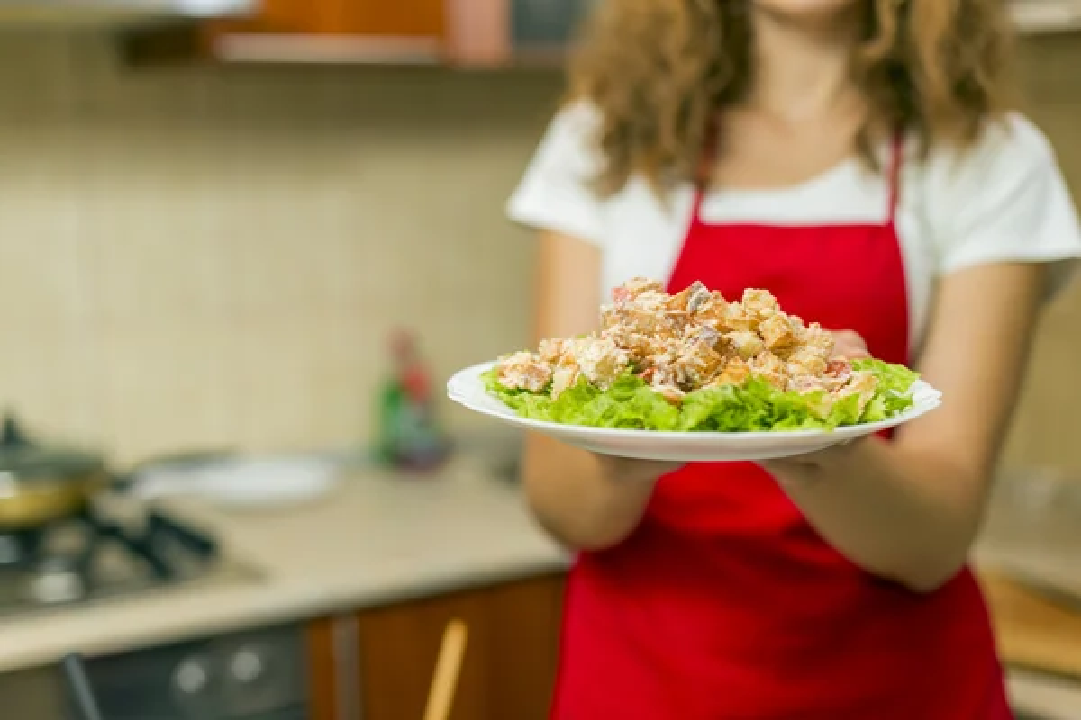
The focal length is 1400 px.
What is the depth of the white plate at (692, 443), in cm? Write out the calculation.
Edge pixels: (446, 387), (935, 409)
Real size: about 27.0 cm
Apparent size = sqrt((935 - 446)^2 + (409 - 387)^2) = 489 px
Depth = focal length * real size / apparent size = 1400 * 27.0 / 489 = 77.3 cm
